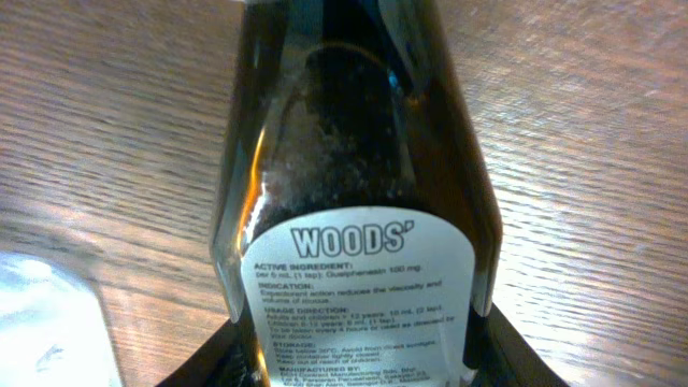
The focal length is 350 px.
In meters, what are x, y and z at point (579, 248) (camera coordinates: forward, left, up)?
(0.098, -0.067, -0.016)

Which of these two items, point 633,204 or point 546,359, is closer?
point 633,204

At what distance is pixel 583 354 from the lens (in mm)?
118

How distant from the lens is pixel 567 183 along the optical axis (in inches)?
3.47

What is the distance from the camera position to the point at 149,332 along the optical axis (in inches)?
4.85

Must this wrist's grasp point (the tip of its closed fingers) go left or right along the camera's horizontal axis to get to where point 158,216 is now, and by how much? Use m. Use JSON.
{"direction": "left", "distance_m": 0.052}

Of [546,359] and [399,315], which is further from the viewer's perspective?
[546,359]

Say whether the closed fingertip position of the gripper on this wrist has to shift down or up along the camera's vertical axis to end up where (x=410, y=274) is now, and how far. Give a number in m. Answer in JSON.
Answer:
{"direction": "up", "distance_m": 0.021}

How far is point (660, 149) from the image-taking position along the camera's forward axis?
83mm

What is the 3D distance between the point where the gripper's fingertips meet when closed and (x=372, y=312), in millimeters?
37

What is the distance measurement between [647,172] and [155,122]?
0.12 meters

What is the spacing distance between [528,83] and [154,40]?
0.276ft

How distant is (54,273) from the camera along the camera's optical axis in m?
0.11

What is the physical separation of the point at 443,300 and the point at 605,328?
8.8cm

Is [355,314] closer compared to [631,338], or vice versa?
[355,314]

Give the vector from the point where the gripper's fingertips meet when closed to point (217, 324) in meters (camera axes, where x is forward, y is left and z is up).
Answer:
(0.025, 0.042, -0.011)

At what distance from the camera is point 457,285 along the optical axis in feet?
0.20

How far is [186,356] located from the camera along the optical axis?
0.422ft

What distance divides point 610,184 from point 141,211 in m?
0.13

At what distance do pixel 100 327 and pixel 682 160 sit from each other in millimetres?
180

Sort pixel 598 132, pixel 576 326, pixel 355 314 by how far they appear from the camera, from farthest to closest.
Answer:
1. pixel 576 326
2. pixel 598 132
3. pixel 355 314

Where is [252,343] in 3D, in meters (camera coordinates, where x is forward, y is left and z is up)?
(0.067, 0.017, -0.029)

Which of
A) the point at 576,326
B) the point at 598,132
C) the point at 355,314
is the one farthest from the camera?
the point at 576,326

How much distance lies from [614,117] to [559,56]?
0.069 feet

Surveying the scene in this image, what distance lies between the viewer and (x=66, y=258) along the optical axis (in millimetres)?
108

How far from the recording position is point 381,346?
63 mm

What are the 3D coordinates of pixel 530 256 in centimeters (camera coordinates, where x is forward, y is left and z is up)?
(9.9, -5.4, -1.8)
